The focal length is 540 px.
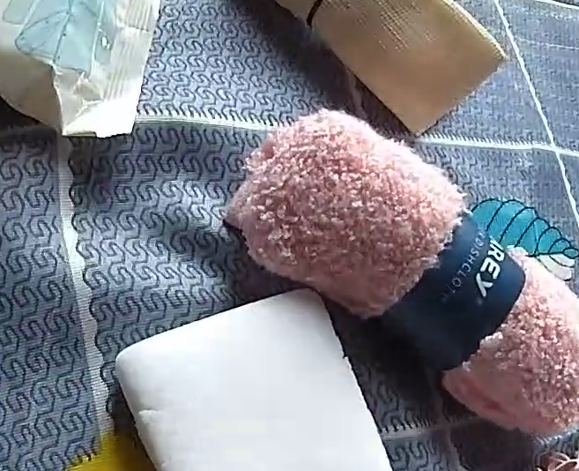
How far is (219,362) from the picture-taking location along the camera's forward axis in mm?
130

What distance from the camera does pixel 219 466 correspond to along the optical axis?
119 millimetres

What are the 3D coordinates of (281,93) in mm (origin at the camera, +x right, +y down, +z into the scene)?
(-3, -51, 190)

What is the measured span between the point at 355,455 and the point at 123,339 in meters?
0.069

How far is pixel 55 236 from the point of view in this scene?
14.3cm

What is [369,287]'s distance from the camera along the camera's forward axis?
0.143 metres

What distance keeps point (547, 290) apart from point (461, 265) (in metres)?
0.032

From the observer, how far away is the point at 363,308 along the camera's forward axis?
148 mm

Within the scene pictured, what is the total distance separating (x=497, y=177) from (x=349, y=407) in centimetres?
12.8

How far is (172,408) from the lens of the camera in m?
0.122

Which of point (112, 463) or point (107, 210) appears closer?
point (112, 463)

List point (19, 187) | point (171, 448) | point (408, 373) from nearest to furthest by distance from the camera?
point (171, 448), point (19, 187), point (408, 373)

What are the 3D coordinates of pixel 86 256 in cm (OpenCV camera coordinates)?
(-5.6, 0.4, 14.4)

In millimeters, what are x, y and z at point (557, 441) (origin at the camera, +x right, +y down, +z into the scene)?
(102, 73, 174)

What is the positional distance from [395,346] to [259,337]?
0.052 meters

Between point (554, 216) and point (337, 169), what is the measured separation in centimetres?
13.2

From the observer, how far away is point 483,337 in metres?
0.142

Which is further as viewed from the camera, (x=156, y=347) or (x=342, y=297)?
(x=342, y=297)

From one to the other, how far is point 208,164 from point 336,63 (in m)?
0.074

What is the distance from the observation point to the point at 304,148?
0.144 metres

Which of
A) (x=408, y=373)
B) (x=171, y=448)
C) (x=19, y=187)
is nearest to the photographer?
(x=171, y=448)

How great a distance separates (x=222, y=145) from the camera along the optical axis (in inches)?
6.80

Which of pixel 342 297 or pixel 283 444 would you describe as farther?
pixel 342 297
